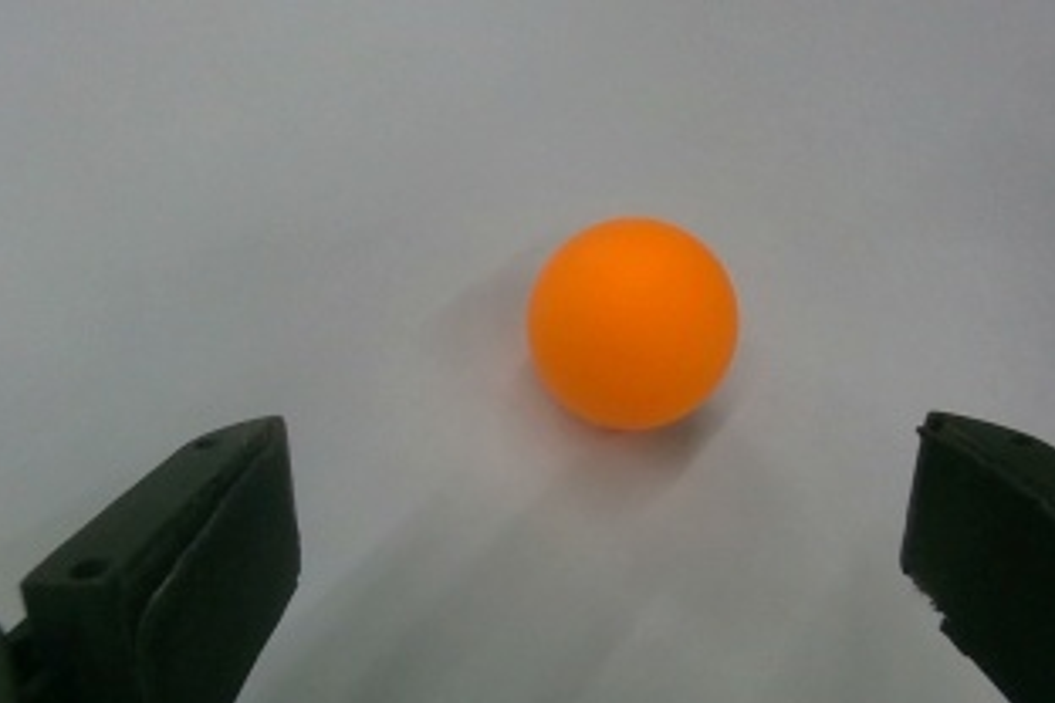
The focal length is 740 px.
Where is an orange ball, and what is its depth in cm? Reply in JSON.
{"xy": [634, 299], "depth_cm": 12.4}
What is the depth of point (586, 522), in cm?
14.1
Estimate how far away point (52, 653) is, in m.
0.061
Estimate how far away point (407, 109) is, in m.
0.194
